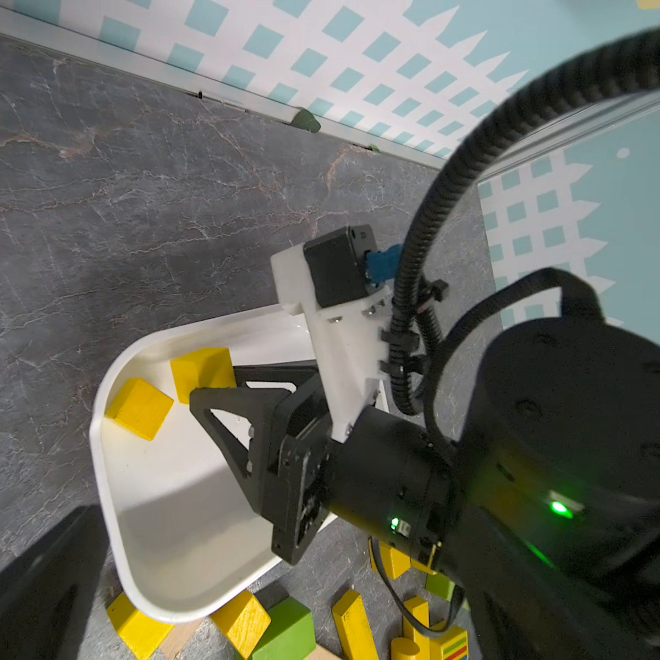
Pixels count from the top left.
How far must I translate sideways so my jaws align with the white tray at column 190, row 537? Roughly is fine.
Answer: 3 in to the left
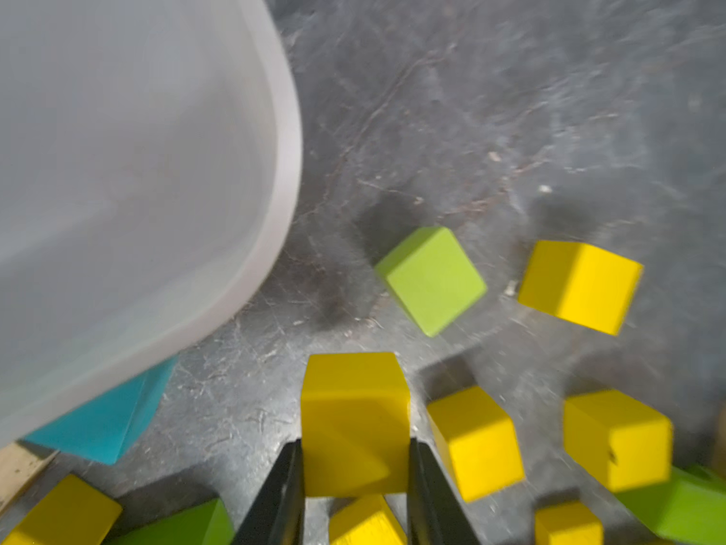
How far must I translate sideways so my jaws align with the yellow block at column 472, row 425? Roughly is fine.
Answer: 2 in to the right
